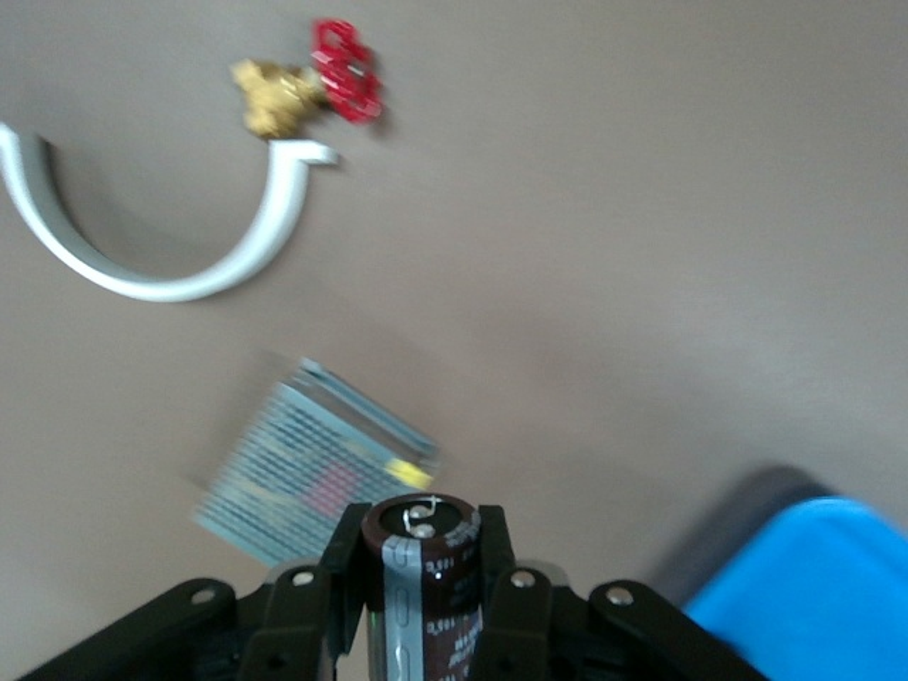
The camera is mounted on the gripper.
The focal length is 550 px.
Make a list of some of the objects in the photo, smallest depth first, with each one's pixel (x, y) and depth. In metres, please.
1. brass valve with red handle: [342, 77]; 0.273 m
2. white curved plastic part: [23, 158]; 0.308 m
3. blue plastic object: [820, 592]; 0.370 m

